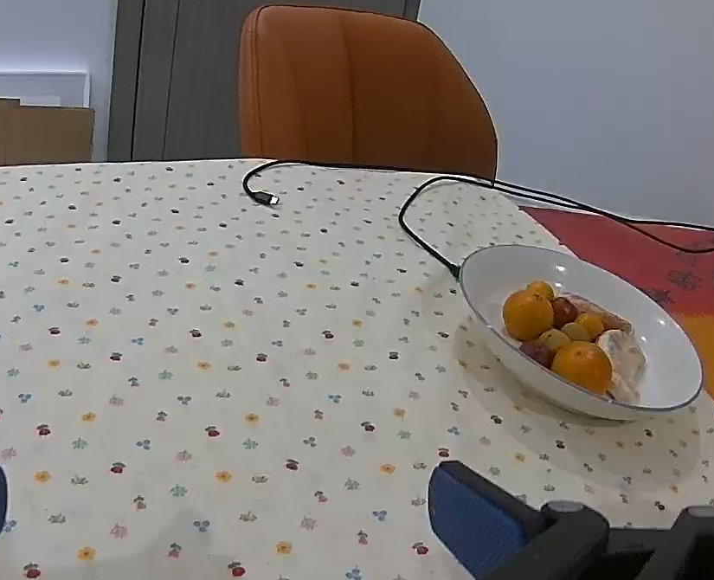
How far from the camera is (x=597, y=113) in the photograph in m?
1.221

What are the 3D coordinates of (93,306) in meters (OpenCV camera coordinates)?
(-0.164, 0.010, 0.381)

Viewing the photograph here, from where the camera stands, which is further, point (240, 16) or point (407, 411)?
point (240, 16)

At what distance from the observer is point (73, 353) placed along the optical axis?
0.339m

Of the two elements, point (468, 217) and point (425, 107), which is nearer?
point (468, 217)

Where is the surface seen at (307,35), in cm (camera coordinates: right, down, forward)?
(-5.1, -31.5, 75.8)

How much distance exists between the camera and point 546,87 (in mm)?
1358

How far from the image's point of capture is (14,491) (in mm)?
249

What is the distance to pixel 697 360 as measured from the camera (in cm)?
43.7

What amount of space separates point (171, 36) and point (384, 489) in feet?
5.124

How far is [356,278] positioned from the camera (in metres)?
0.487

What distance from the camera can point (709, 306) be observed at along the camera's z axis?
64.2cm

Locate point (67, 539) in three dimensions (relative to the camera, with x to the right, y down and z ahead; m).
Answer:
(-0.119, 0.107, 0.238)

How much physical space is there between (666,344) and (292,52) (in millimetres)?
520

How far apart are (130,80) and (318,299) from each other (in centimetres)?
139.7

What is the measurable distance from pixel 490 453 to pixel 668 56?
0.989 meters

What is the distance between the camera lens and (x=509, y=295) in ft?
1.621

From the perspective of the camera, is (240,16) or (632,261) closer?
(632,261)

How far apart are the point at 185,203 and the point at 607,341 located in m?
0.358

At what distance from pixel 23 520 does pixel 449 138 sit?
2.644ft

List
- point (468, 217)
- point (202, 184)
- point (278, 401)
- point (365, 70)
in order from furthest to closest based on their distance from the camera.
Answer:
1. point (365, 70)
2. point (468, 217)
3. point (202, 184)
4. point (278, 401)

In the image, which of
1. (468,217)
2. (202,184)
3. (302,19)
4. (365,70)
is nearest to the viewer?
(202,184)

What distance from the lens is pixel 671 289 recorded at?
2.138 feet
